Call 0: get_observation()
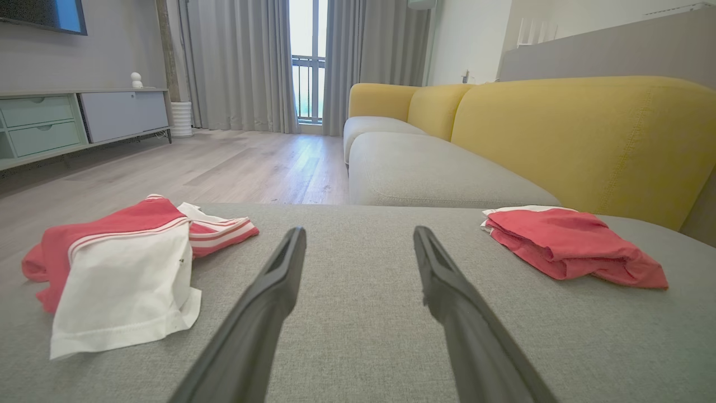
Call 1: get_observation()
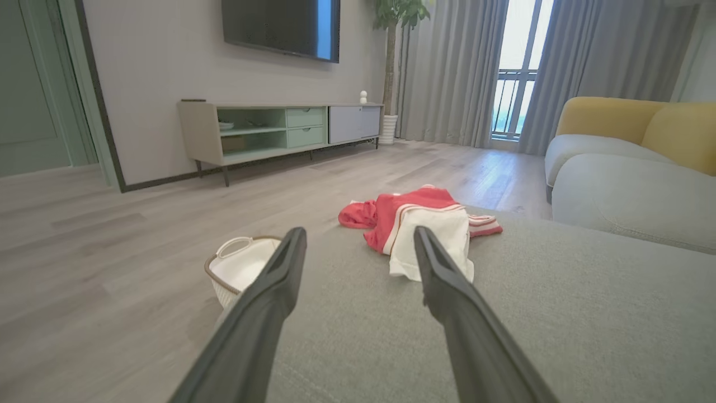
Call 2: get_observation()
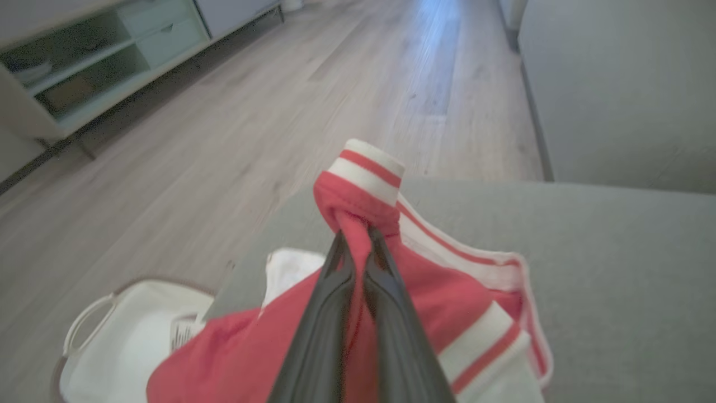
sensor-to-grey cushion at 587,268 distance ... 0.2 m.
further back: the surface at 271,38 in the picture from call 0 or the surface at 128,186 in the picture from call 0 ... The surface at 271,38 in the picture from call 0.
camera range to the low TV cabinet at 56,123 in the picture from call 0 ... 1.5 m.
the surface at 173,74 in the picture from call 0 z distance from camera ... 2.8 m.
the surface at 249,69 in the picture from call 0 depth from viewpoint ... 3.4 m.
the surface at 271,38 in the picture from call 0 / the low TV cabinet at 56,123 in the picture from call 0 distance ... 2.5 m.
